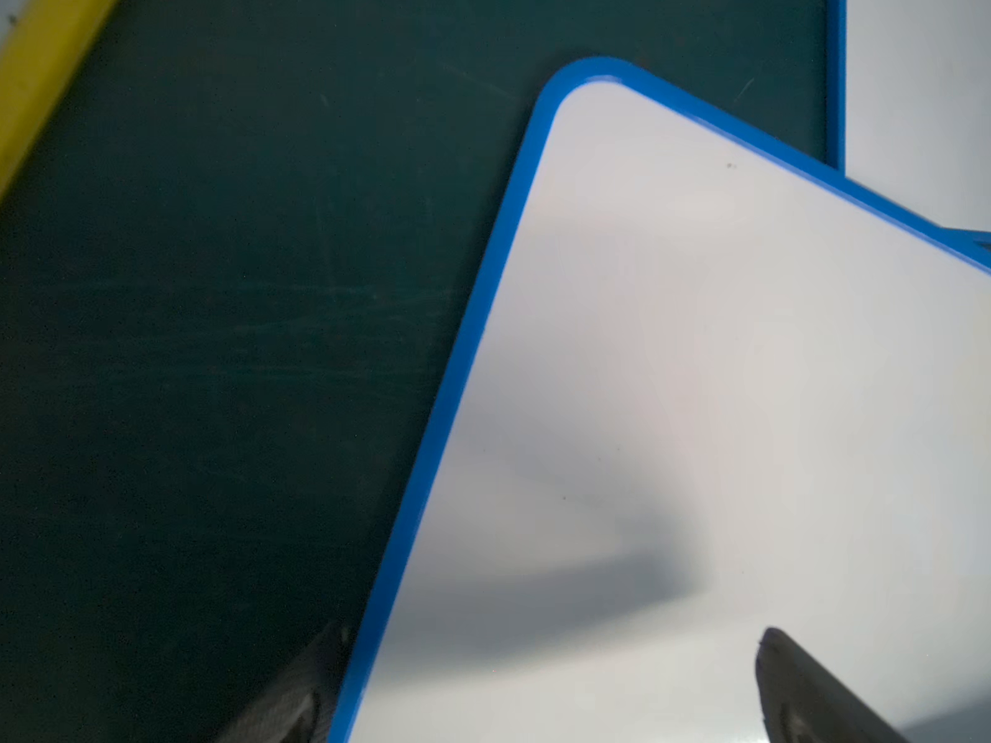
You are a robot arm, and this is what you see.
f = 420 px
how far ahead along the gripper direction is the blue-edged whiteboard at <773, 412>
The blue-edged whiteboard at <773, 412>: 5.9 cm.

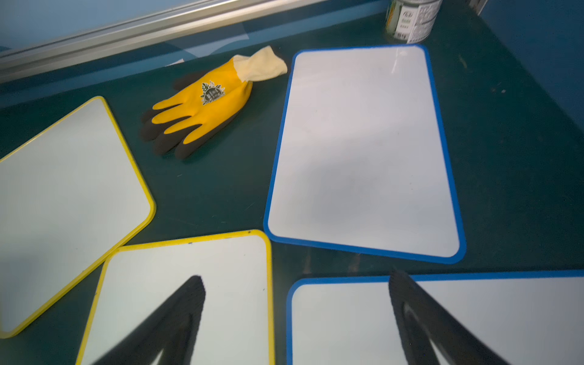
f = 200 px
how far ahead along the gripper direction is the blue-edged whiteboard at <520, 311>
The blue-edged whiteboard at <520, 311>: 5.5 cm.

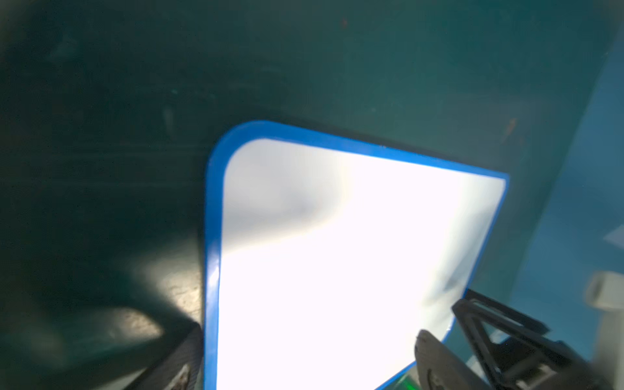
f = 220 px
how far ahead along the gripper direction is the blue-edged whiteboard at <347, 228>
The blue-edged whiteboard at <347, 228>: 4.2 cm.

